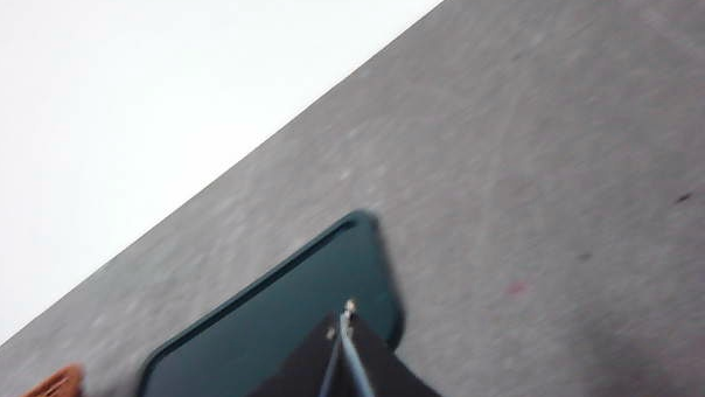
### how far to the basket at (60,389) from gripper tips in each direction
Roughly is fine. Write numbers in words.
Left: twenty-three centimetres; down: twenty-one centimetres; forward: twenty-five centimetres.

